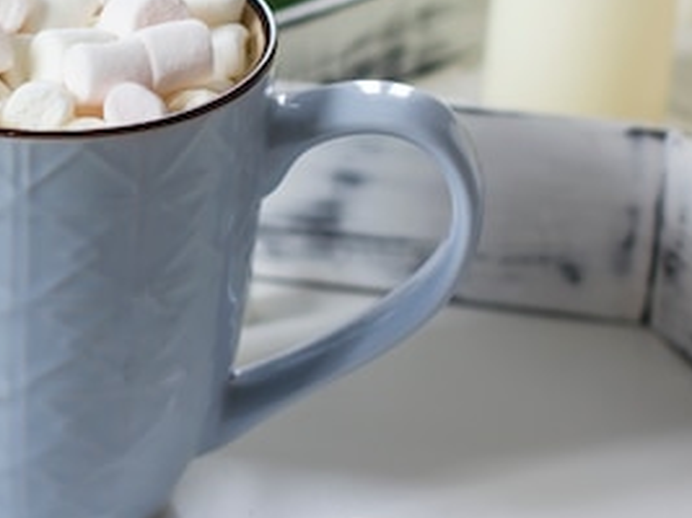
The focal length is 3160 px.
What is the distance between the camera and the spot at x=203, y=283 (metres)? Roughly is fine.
about 0.59 metres
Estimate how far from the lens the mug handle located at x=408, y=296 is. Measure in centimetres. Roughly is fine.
about 62 centimetres
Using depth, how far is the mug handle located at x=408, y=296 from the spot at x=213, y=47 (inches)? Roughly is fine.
about 3 inches
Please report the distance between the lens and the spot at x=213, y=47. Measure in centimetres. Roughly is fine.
about 59 centimetres
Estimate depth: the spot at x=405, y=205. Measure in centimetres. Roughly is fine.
about 70 centimetres
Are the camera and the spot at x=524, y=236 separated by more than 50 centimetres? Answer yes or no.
yes
